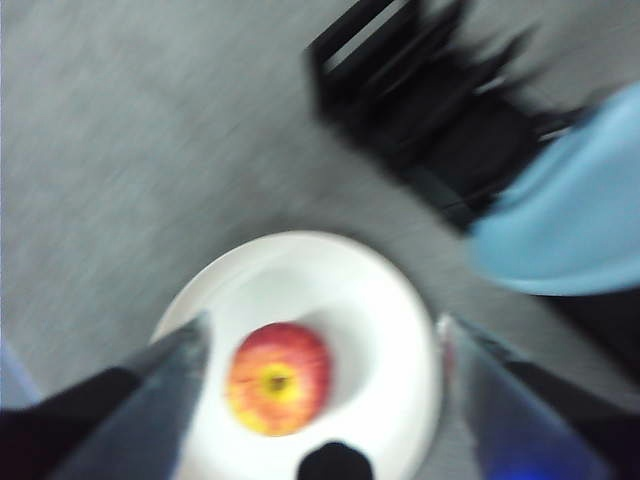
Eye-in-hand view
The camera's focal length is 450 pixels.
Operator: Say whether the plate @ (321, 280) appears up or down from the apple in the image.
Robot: up
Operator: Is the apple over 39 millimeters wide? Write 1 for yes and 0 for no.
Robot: 1
